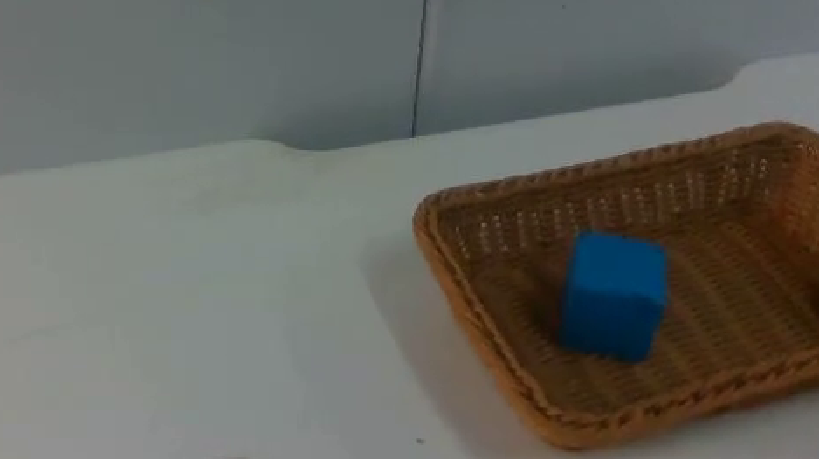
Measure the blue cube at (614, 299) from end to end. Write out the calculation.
Actual span ≈ 6.8 cm
Opposite edges: (604, 353), (626, 238)
Span in the image = √((626 - 604)² + (353 - 238)²) = 117 px
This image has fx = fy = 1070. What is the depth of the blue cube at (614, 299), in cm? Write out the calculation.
Depth = focal length · actual span / span in the image = 1070 · 6.8 / 117 = 62.2 cm
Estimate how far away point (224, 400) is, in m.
0.63
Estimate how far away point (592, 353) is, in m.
0.63
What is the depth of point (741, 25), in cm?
88.4
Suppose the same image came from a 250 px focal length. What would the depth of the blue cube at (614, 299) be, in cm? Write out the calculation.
Depth = focal length · actual span / span in the image = 250 · 6.8 / 117 = 14.5 cm
